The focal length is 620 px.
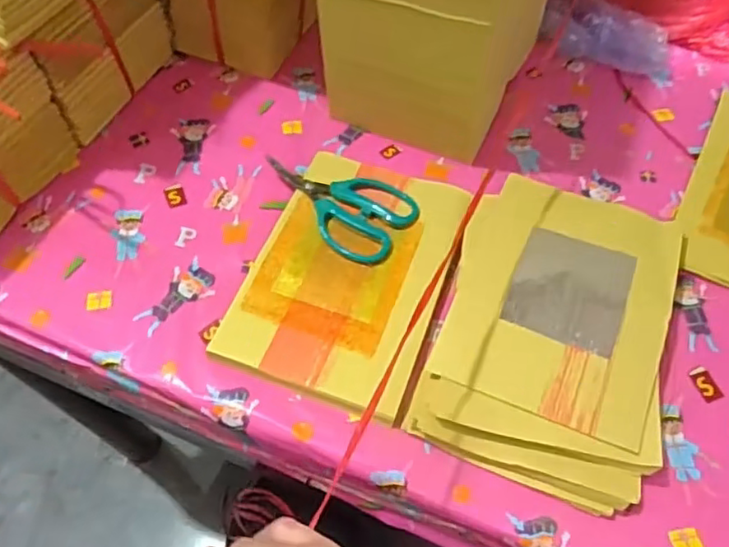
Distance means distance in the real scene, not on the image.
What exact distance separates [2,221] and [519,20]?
528 millimetres

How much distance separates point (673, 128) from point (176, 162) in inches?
20.35

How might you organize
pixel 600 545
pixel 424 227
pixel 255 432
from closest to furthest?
pixel 600 545
pixel 255 432
pixel 424 227

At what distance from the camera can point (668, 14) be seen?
708 mm

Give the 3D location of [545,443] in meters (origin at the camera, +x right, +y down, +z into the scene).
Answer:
(0.131, 0.123, 0.454)

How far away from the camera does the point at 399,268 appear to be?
1.801ft

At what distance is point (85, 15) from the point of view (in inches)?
22.44

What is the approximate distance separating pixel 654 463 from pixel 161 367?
38.0 cm

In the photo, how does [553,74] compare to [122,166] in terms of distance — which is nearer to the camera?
[122,166]

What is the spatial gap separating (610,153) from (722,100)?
150mm

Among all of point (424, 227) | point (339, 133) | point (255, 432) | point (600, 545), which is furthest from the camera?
point (339, 133)

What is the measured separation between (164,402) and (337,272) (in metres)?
0.181

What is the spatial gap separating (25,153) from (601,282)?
52.2 cm

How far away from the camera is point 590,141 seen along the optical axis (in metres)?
0.650

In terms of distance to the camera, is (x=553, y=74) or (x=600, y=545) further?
(x=553, y=74)

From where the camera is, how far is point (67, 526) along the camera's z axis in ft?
3.818

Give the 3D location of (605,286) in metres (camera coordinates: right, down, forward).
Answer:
(0.196, 0.010, 0.508)

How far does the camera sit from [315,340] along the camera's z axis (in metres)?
0.508

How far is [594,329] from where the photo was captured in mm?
491

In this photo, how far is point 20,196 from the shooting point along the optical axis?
586 millimetres

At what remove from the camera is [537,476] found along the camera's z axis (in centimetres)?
45.2

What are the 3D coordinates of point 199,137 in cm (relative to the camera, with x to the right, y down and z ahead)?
(-17.1, -14.0, 64.7)
